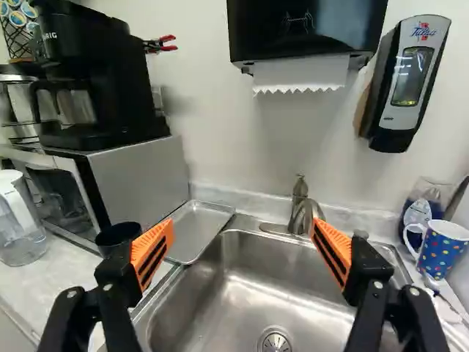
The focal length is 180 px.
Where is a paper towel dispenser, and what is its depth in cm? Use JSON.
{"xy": [307, 26], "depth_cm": 32.8}
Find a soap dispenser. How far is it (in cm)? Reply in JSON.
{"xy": [410, 81], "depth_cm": 39.5}
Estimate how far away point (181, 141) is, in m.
0.709
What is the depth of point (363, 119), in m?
0.524
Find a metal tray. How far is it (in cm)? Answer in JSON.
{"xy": [197, 232], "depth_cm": 65.4}
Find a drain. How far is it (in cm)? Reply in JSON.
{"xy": [274, 343], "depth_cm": 52.7}
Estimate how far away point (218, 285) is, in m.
0.650
